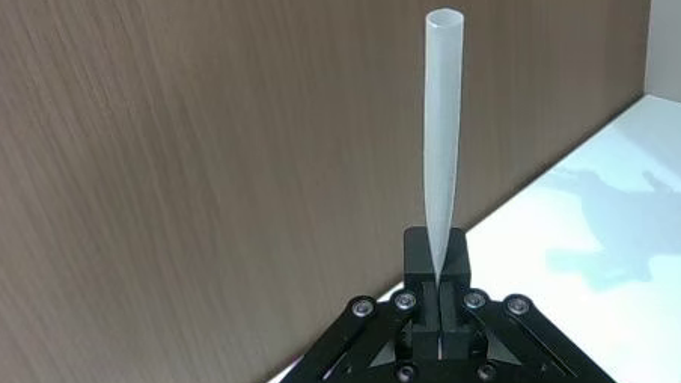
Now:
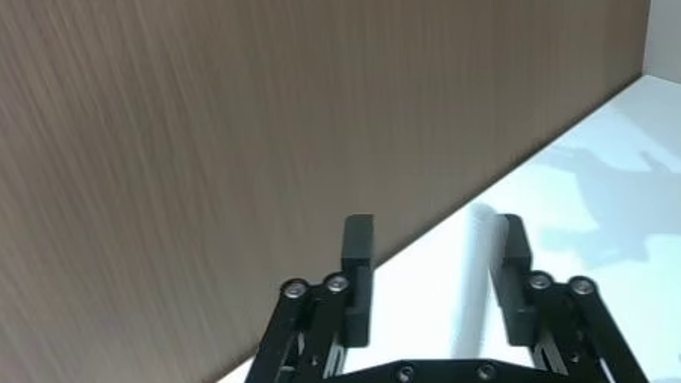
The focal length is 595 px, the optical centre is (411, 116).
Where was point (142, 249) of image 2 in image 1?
[159, 281]
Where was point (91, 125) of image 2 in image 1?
[110, 165]
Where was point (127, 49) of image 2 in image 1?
[143, 92]
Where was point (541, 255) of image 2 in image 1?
[546, 277]
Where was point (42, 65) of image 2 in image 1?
[65, 111]
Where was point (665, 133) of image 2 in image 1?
[667, 153]
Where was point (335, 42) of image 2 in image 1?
[340, 77]
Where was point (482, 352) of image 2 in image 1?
hidden
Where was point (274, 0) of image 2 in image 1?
[282, 40]
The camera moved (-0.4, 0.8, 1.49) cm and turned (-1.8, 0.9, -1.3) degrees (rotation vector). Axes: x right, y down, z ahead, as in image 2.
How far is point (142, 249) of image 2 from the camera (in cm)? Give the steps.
Match in image 1: (159, 281)
Lens distortion: small
Without the rotation = (159, 281) rotated by (1.8, -0.9, 1.3) degrees = (147, 256)
Parallax in y = 256 - 249 = 7 px, too small to triangulate
Depth by eye ≈ 33.3 cm
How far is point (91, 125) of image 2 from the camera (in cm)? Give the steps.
Match in image 1: (110, 165)
Lens distortion: small
Without the rotation = (110, 165) rotated by (1.8, -0.9, 1.3) degrees = (98, 140)
Parallax in y = 140 - 125 = 15 px
Pixels from centre = 140 - 116 = 24 px
Depth = (focal length * move down - pixels from centre * move ahead) / parallax = (595 * 0.8 - 24 * 1.49) / 15 = (476 - 35.76) / 15 = 440.24 / 15 = 29.3 cm
